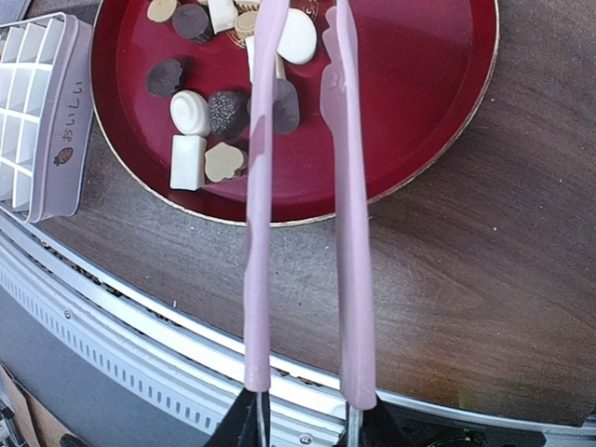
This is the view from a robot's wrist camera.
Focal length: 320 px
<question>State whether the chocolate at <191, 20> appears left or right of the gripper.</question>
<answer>Left</answer>
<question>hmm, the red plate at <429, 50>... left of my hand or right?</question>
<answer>Right</answer>
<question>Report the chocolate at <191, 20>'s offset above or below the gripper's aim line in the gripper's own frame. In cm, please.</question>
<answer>Up 14.2 cm</answer>
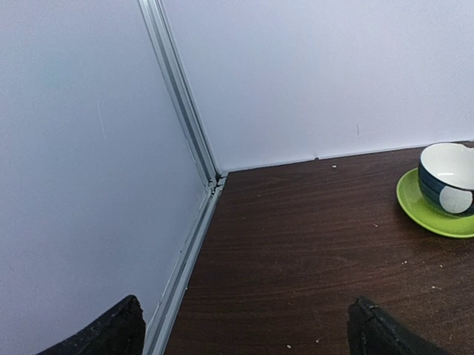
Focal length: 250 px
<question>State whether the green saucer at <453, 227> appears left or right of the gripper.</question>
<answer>Right</answer>
